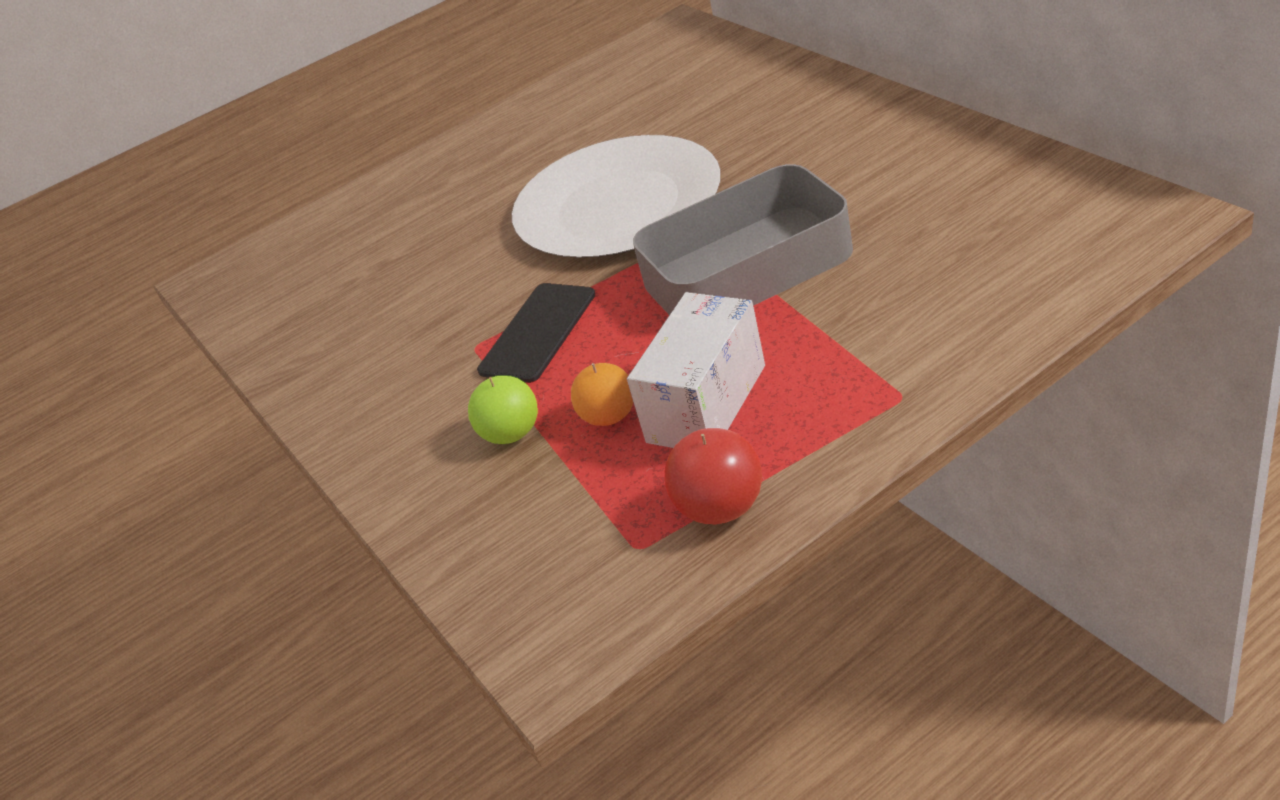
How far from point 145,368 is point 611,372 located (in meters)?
2.325

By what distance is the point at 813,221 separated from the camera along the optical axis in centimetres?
136.8

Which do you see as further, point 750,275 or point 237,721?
point 237,721

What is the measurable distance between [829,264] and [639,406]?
0.295 m

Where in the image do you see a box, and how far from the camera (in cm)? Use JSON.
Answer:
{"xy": [697, 368], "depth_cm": 110.3}

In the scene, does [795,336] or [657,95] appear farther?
[657,95]

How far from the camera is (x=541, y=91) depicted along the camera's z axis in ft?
5.748

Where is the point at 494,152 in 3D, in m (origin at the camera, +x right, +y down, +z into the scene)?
(-0.190, -0.324, 1.650)

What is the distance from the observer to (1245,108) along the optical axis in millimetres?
1237

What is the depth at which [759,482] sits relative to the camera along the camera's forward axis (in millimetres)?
1046

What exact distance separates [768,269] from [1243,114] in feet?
1.606

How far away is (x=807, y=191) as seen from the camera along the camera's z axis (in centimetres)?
136.7

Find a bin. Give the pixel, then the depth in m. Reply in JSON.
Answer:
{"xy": [743, 234], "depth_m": 1.379}

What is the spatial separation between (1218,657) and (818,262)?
0.918m

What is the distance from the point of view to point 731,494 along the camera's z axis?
3.363 ft

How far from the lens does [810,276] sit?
129.7 centimetres

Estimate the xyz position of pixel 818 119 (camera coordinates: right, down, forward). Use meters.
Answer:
(0.217, -0.341, 1.532)

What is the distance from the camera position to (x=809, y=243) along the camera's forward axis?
4.176ft

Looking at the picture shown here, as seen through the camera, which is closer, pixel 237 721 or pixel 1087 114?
pixel 1087 114
